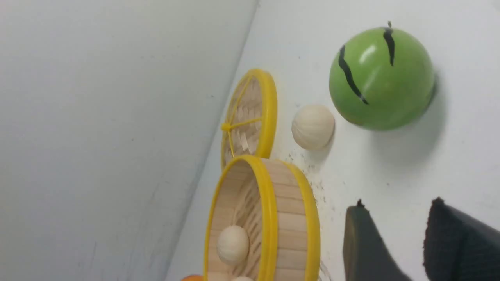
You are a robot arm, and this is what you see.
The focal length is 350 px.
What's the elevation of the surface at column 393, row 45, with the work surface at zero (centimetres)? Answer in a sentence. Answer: Its height is 5.5 centimetres.
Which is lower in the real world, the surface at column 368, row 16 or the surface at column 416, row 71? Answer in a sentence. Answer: The surface at column 368, row 16 is lower.
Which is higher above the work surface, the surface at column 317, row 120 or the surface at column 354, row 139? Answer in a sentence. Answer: It's the surface at column 317, row 120.
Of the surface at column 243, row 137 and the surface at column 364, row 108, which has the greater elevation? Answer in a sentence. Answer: The surface at column 364, row 108 is higher.
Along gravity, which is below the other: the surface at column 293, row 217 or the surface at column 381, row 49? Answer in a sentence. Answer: It's the surface at column 293, row 217.
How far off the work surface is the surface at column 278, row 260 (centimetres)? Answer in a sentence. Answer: Its height is 4.6 centimetres.
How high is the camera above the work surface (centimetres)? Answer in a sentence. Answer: The camera is at 21.5 centimetres.
